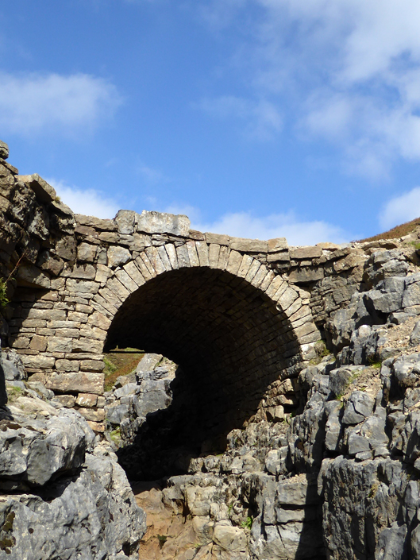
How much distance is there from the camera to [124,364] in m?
27.7

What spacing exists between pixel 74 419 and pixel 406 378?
379 cm

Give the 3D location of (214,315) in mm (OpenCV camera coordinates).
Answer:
(97, 779, 11972)

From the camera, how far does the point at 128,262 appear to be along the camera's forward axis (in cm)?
990

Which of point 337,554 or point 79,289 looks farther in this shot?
point 79,289

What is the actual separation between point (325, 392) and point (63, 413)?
393 cm

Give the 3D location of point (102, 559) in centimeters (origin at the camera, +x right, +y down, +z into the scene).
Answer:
(-104, 272, 525)

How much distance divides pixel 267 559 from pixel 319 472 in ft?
5.16

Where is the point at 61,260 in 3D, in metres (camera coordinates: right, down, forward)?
(-2.54, -0.34, 9.38)

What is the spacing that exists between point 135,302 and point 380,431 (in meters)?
5.96

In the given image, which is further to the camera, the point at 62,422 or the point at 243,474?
the point at 243,474

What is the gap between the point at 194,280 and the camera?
1090 centimetres

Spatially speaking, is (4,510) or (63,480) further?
(63,480)

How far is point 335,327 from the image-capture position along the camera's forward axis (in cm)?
1009

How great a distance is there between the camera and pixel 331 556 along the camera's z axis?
20.4 ft

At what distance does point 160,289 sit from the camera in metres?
11.0

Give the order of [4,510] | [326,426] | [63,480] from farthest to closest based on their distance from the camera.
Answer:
[326,426] → [63,480] → [4,510]

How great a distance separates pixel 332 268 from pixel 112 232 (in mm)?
4274

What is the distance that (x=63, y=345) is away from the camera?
9.19m

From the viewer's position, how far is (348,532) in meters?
5.97

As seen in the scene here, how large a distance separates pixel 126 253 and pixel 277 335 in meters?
3.52

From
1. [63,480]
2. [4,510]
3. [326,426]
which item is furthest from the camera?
[326,426]

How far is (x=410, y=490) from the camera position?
5181 mm
